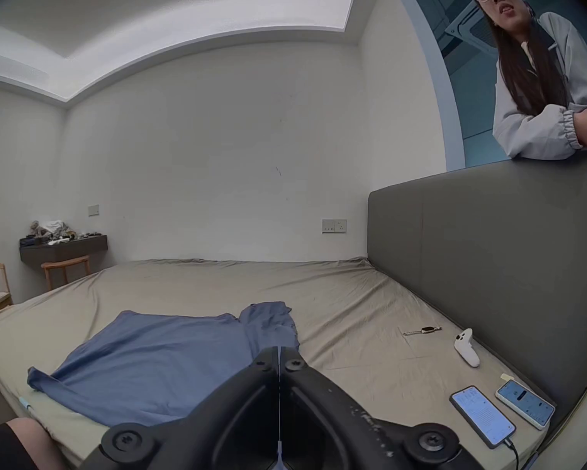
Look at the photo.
Operator: Looking at this photo, what's the depth of point (384,122)? Tell me briefly.
Robot: The camera is separated from point (384,122) by 1.23 metres.
Operator: Quick check: how far is point (384,122) from point (387,197)? Tell me briefly.
Robot: The straight-line distance between point (384,122) and point (387,197) is 0.52 metres.
Operator: What's the camera depth reading for point (109,227)? Tell me briefly.
Robot: Point (109,227) lies at roughly 1.54 metres from the camera.
Operator: How far does point (273,64) lie from the point of view of this shot? Tell me briefly.
Robot: Measured from the camera, point (273,64) is 1.43 metres away.
Operator: Is point (273,201) or point (387,197) the nearer one? Tell me briefly.
Robot: Weighing point (273,201) against point (387,197) for camera distance, the nearer is point (387,197).
Operator: Estimate, in the real 3D scene, the distance from point (273,201) to point (299,189). Tell me briefly.
Robot: The Euclidean distance from point (273,201) to point (299,189) measures 0.20 metres.
Operator: What's the distance from my viewpoint to point (299,189)? Tell me briefly.
Robot: Along the camera's viewing axis, point (299,189) is 1.53 metres out.
